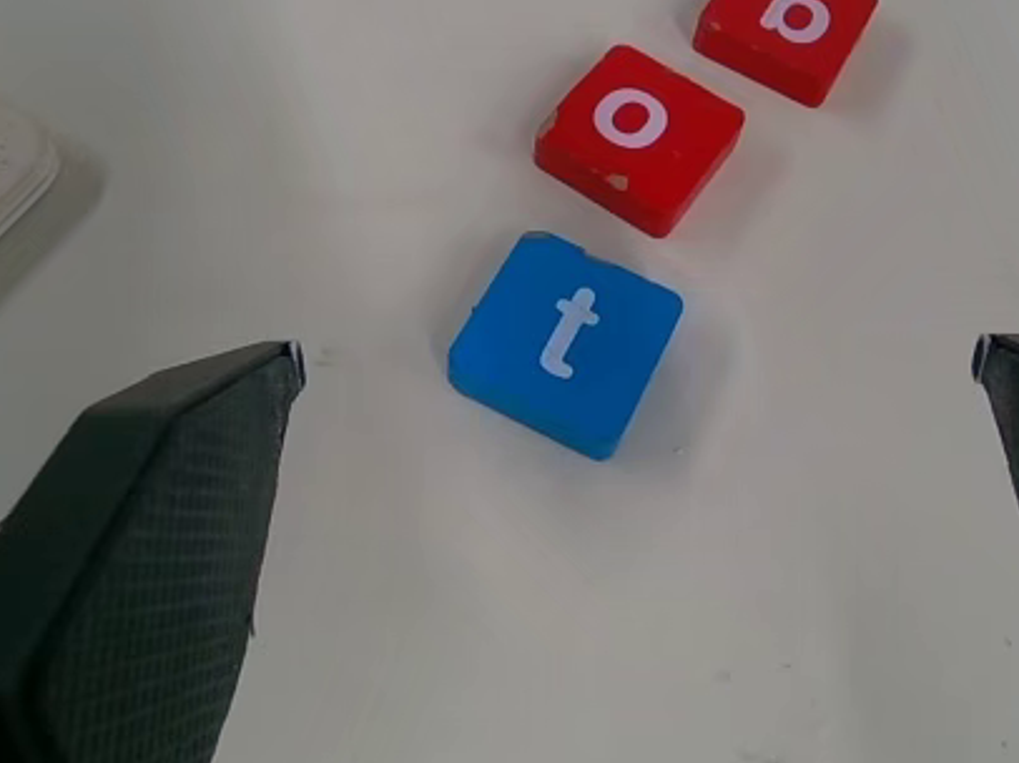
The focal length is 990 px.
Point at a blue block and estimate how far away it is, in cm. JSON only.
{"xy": [563, 342], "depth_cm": 16.5}
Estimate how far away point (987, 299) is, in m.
0.19
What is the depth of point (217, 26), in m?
0.21
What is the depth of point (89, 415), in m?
0.07
